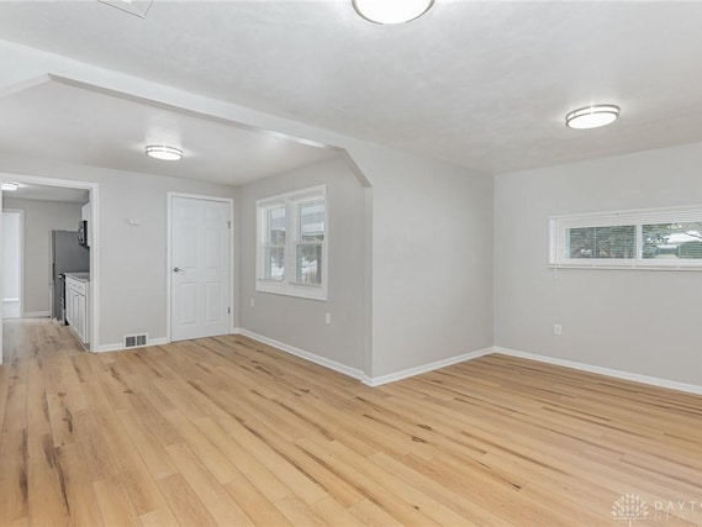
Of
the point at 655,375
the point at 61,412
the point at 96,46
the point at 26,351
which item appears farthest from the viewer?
the point at 26,351

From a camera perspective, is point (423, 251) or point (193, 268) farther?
point (193, 268)

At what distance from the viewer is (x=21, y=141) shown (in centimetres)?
385

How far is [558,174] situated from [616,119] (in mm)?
1616

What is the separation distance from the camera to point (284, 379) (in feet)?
12.8

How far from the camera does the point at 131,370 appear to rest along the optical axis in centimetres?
413

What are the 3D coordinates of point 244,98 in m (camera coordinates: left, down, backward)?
(0.73, -1.14, -2.63)

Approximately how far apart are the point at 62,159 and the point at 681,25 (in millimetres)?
5794

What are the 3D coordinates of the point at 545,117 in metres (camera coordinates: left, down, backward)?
(-1.55, -1.15, -2.99)

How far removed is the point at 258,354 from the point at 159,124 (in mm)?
2886

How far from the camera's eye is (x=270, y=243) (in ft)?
18.2

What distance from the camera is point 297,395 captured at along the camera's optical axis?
11.4 ft

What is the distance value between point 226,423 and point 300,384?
39.7 inches

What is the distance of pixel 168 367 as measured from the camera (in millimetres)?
4288

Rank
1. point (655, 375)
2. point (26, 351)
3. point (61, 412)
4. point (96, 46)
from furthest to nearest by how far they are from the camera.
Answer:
point (26, 351), point (655, 375), point (61, 412), point (96, 46)

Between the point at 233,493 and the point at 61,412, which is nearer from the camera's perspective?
the point at 233,493

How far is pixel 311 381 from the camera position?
3.85m

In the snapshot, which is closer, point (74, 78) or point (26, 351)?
point (74, 78)

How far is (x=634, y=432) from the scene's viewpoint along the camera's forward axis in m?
2.73

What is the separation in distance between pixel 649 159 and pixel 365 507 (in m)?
4.18

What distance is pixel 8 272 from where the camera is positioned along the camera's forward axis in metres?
9.29

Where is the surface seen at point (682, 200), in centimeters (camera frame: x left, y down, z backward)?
(-320, -61, -363)

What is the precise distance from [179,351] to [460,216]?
158 inches
